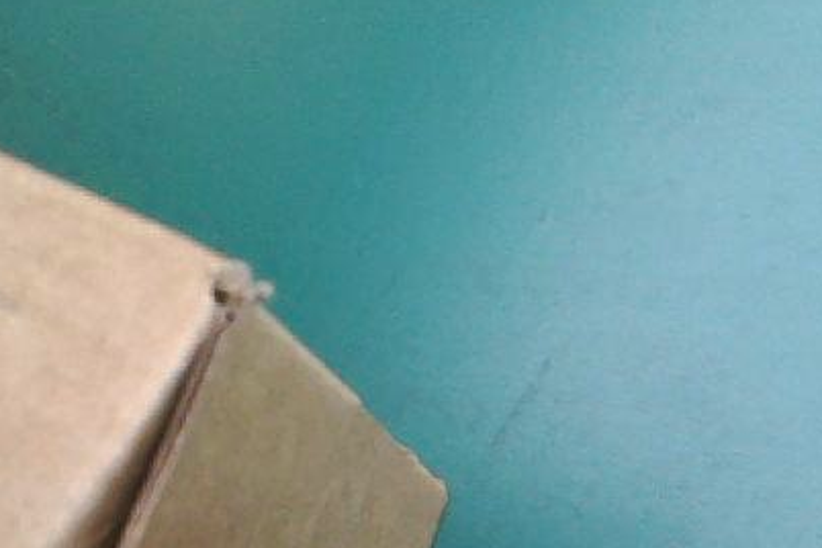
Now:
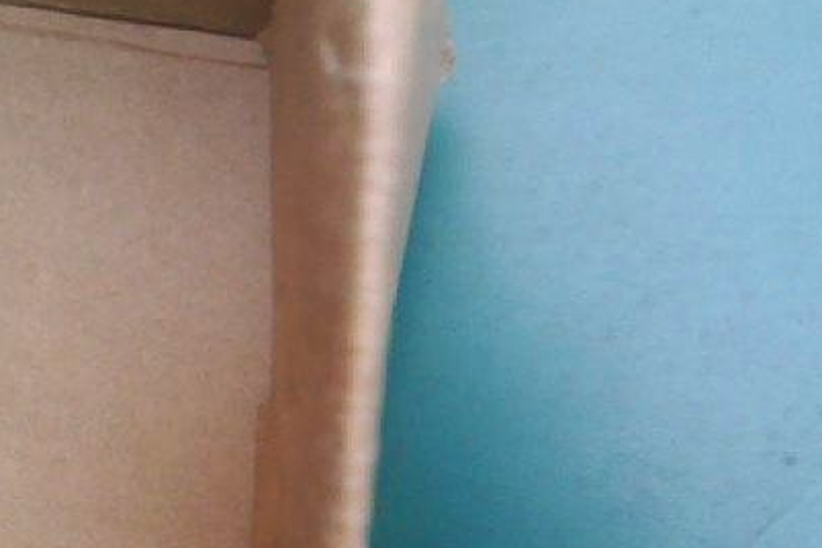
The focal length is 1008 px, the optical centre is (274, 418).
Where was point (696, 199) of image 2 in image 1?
[757, 397]
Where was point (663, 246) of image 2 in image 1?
[729, 427]
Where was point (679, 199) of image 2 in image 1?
[745, 396]
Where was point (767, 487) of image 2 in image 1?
out of view
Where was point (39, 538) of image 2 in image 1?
out of view
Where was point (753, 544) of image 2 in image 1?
out of view
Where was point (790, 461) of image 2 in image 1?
out of view
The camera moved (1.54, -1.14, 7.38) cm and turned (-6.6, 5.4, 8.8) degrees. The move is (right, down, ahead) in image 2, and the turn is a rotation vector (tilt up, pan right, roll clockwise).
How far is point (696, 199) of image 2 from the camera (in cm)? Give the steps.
Match in image 1: (757, 397)
Lens distortion: small
Without the rotation = (757, 397) rotated by (6.6, -5.4, -8.8) degrees = (633, 219)
Disparity in x = 633 - 696 = -63 px
Pixels from centre = 633 - 274 = 359 px
Depth = (focal length · move right - pixels from centre · move ahead) / disparity = (1008 · 1.54 - 359 · 7.38) / (-63) = (1552.32 - 2649.42) / (-63) = -1097.1 / (-63) = 17.4 cm
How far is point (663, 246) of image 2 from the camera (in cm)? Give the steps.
Match in image 1: (729, 427)
Lens distortion: small
Without the rotation = (729, 427) rotated by (6.6, -5.4, -8.8) degrees = (610, 252)
Disparity in x = 610 - 663 = -53 px
Pixels from centre = 610 - 274 = 336 px
Depth = (focal length · move right - pixels from centre · move ahead) / disparity = (1008 · 1.54 - 336 · 7.38) / (-53) = (1552.32 - 2479.68) / (-53) = -927.36 / (-53) = 17.5 cm
